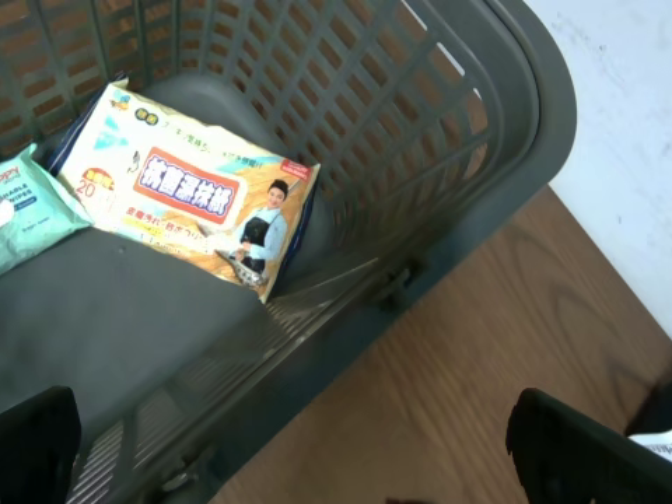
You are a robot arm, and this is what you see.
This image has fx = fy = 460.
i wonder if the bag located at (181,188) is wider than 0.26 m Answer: No.
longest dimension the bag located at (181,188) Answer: Roughly 0.210 m.
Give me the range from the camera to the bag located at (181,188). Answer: Roughly 0.393 m.
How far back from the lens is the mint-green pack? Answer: Roughly 0.347 m.
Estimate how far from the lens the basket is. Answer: Roughly 0.304 m.
